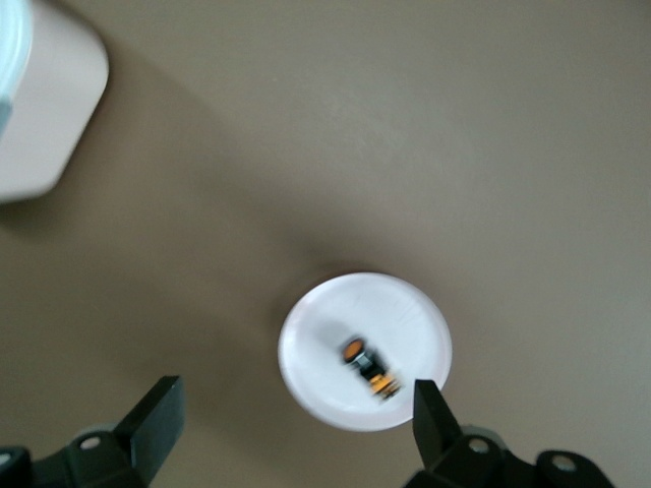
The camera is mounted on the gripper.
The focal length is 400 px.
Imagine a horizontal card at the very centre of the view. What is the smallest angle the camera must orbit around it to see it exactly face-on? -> roughly 11 degrees
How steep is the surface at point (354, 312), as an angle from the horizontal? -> roughly 2 degrees
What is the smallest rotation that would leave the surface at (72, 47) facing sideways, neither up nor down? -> roughly 12 degrees
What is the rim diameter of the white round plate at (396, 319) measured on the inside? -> roughly 18 cm
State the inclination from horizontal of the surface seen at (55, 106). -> roughly 78 degrees
